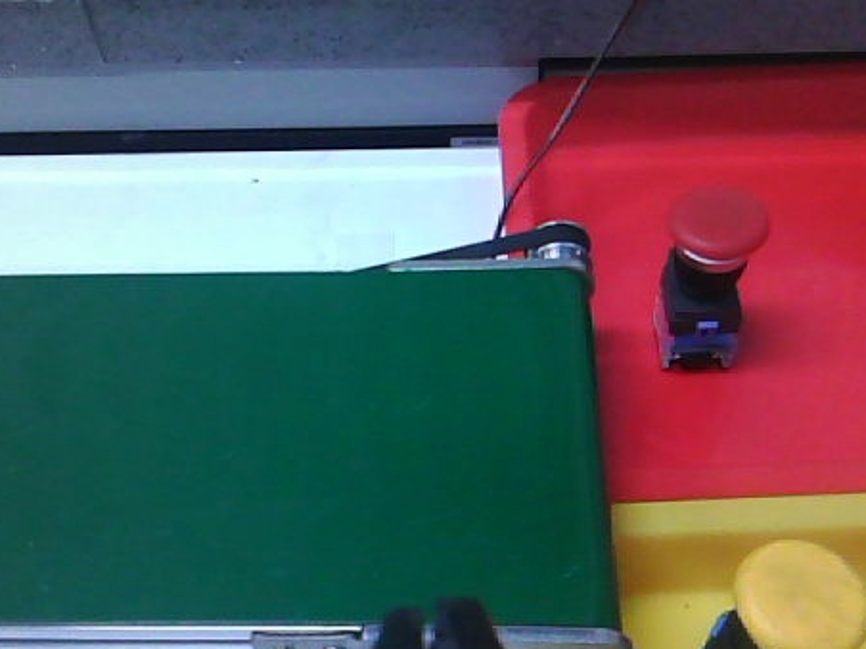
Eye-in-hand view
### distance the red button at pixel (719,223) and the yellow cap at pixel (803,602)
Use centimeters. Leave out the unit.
15.6

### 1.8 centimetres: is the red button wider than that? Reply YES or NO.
YES.

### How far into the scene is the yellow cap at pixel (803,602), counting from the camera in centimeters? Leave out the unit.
26.7

